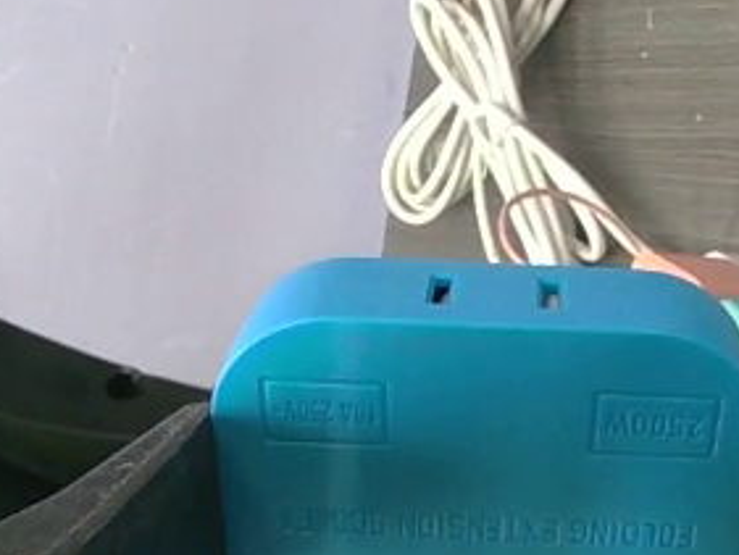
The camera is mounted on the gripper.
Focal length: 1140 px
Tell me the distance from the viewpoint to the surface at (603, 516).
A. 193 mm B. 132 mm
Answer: B. 132 mm
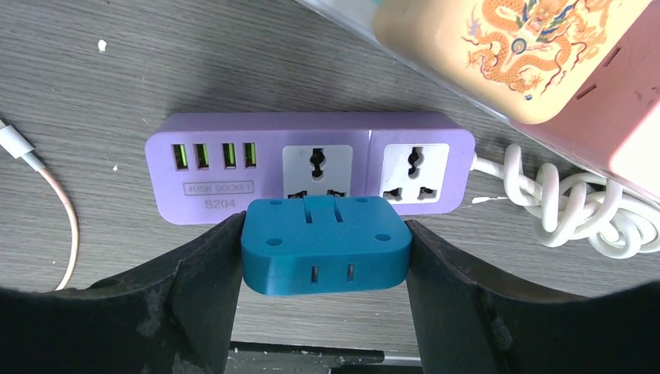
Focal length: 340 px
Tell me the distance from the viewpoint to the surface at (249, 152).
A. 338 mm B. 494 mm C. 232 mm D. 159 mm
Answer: D. 159 mm
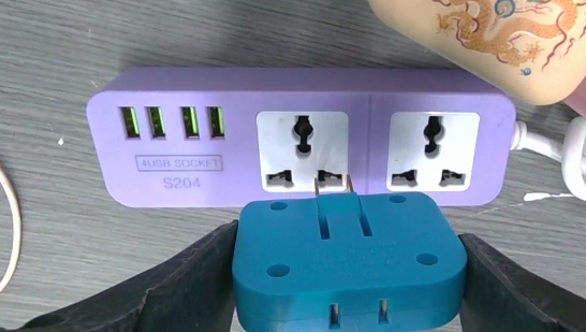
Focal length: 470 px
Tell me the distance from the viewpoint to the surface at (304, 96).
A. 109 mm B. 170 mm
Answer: B. 170 mm
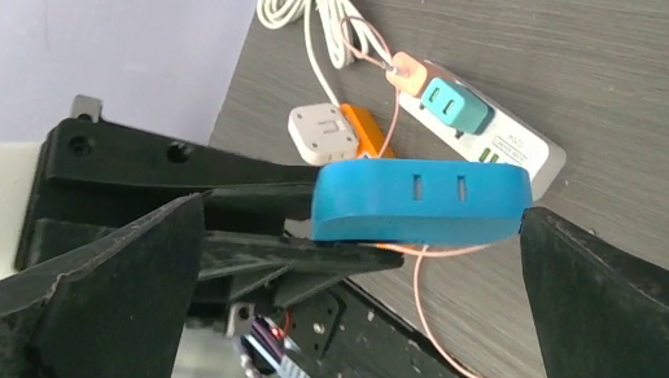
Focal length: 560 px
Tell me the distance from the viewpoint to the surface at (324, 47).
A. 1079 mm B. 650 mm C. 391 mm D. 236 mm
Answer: B. 650 mm
